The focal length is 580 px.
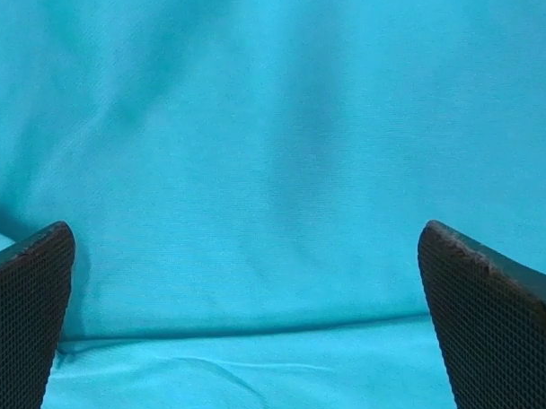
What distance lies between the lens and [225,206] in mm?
300

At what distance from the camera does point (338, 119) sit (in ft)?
0.951

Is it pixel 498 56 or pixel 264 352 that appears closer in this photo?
pixel 498 56

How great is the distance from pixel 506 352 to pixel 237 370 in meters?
0.225

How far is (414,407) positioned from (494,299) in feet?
0.728

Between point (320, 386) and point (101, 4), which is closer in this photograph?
point (101, 4)

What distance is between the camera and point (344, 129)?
0.953ft

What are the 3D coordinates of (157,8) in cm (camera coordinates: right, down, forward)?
(-5.9, -10.0, 28.6)

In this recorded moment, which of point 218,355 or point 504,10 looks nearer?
point 504,10

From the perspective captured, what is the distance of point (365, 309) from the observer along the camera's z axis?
0.304 metres

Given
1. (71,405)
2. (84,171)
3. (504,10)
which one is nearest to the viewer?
(504,10)

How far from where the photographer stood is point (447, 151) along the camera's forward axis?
289 mm

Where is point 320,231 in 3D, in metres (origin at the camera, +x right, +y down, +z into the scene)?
(0.024, 0.014, 0.299)

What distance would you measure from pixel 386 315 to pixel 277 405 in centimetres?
7.6

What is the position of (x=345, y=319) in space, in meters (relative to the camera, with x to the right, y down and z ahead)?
(0.037, 0.059, 0.306)

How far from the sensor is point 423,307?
0.302m

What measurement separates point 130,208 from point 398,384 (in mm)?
167

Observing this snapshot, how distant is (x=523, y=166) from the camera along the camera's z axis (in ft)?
0.945

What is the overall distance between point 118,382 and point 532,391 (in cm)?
26.4

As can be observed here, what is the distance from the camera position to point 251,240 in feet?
0.991

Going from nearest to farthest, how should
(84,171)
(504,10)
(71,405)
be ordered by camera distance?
(504,10), (84,171), (71,405)

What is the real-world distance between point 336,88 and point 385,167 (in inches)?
1.84

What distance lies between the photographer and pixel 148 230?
30.4cm
